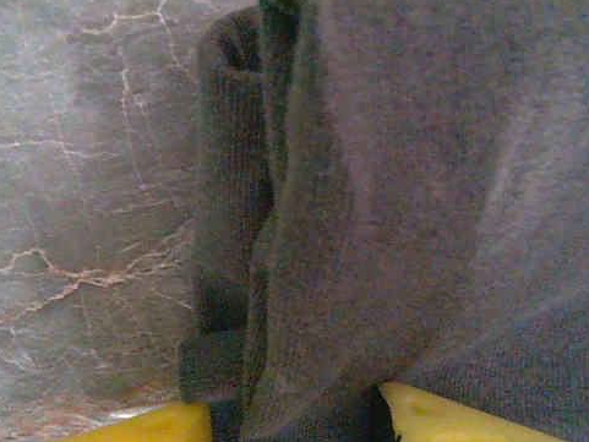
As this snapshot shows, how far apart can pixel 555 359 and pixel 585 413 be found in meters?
0.02

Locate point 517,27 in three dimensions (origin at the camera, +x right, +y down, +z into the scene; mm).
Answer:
(35, -30, 76)

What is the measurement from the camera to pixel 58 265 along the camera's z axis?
86 millimetres

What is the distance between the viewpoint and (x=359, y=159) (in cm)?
7.6

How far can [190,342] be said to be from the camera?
0.304ft

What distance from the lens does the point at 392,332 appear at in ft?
0.30

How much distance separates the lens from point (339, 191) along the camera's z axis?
77 mm

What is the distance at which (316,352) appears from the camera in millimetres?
86

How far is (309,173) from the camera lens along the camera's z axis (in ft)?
0.25

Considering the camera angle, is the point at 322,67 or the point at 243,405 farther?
the point at 243,405

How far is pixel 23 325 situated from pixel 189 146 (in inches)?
1.79

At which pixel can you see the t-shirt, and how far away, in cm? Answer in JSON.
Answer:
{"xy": [448, 181], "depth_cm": 8.3}

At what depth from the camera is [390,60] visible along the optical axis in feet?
0.24

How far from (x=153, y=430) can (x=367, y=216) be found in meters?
0.05

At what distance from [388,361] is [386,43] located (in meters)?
0.06

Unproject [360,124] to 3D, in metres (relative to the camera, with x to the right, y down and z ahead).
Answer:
(0.010, -0.015, 0.075)

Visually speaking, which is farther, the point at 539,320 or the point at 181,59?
the point at 539,320
